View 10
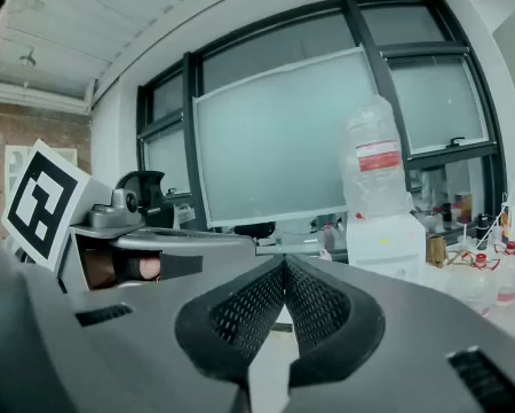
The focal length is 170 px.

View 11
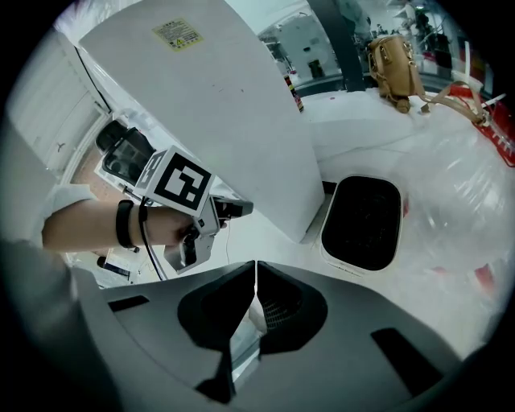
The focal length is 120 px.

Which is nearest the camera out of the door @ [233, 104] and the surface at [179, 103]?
The surface at [179, 103].

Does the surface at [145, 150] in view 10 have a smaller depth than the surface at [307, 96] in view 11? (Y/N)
N.

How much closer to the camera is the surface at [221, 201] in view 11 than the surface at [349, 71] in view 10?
74.4cm.

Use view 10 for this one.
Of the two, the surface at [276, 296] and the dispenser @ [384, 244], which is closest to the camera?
The surface at [276, 296].

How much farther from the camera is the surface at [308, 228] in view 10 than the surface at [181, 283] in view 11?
137.6cm.

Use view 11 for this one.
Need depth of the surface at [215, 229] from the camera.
Approximately 17.5cm.

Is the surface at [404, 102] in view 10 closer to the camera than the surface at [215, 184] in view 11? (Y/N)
N.

